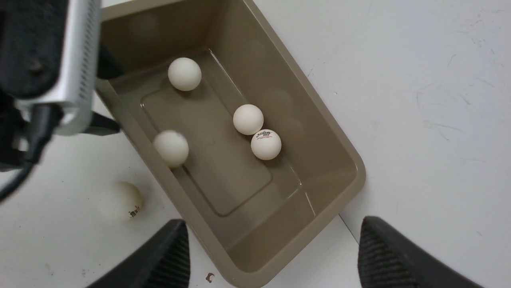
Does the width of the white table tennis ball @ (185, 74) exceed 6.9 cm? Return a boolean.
false
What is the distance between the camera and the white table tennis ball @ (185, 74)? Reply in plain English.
44 cm or so.
